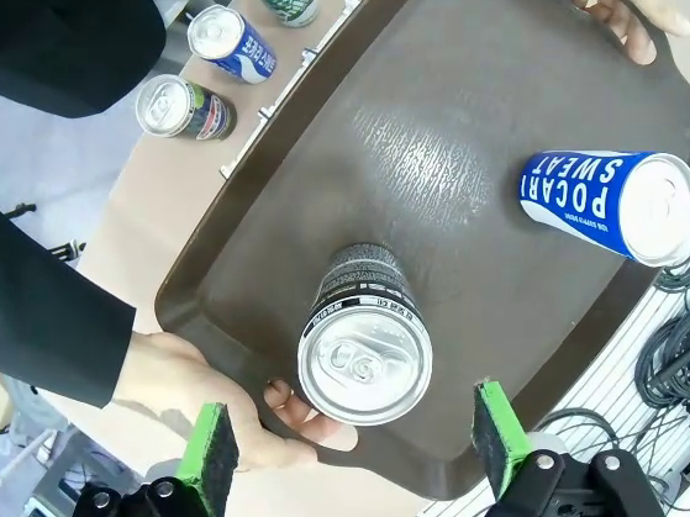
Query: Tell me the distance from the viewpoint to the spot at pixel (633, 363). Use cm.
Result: Somewhere near 67.5 centimetres.
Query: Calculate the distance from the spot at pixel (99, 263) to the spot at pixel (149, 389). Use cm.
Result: Best guess: 35.1 centimetres.
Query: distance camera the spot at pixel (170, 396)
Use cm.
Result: The spot at pixel (170, 396) sits about 24.4 centimetres away.
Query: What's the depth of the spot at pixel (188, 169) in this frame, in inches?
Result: It's roughly 19.4 inches from the lens.
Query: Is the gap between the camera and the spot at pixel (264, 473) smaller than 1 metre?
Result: yes
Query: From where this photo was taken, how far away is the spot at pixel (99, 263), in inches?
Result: Its depth is about 20.5 inches.
